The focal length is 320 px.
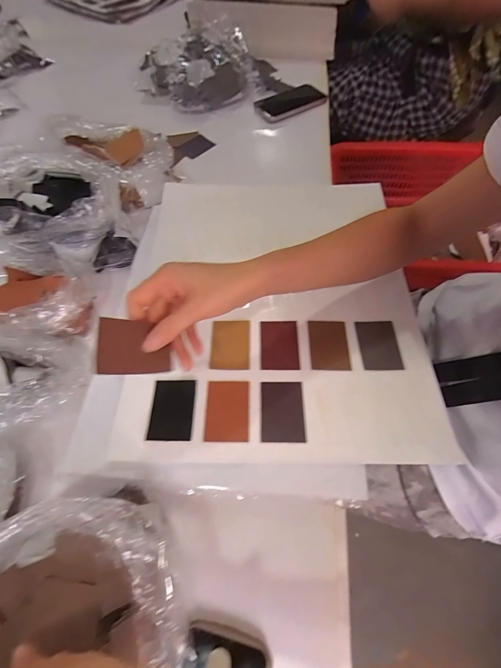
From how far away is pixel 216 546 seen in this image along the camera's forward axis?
30.8cm

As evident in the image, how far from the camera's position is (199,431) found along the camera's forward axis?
0.335m

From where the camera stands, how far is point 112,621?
0.778ft

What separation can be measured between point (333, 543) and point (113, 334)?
0.288m

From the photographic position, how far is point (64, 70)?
82.0 centimetres

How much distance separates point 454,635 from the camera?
835 millimetres

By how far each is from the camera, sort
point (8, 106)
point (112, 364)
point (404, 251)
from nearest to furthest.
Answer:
point (112, 364) < point (404, 251) < point (8, 106)

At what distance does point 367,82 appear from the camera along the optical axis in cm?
78.6

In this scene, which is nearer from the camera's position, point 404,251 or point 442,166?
point 404,251

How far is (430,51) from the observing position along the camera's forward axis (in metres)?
0.726

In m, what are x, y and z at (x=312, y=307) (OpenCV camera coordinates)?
(0.082, -0.035, 0.419)

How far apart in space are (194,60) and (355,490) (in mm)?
837

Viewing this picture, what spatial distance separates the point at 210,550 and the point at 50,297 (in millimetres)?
345

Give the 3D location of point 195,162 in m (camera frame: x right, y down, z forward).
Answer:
(-0.106, -0.335, 0.617)

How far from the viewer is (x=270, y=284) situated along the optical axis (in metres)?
0.314

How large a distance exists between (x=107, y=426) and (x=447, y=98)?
40.57 inches

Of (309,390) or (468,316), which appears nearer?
(309,390)

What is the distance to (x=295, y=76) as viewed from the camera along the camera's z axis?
0.753 meters

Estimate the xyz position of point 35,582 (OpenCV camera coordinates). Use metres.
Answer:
(-0.188, 0.217, 0.276)

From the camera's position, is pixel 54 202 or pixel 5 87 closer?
pixel 54 202

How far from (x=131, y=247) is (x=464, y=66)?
86.2cm

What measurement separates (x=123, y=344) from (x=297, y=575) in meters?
0.271

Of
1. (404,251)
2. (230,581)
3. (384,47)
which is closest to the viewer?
(230,581)
